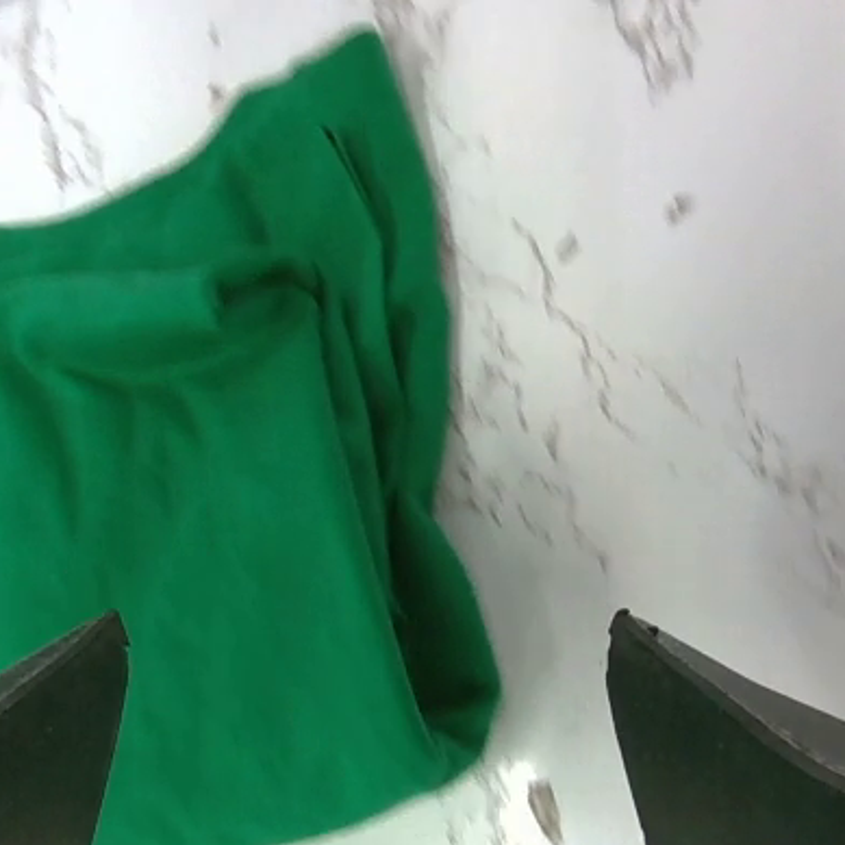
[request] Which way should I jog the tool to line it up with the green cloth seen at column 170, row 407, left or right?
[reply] left
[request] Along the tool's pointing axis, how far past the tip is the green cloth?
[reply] 10.3 cm
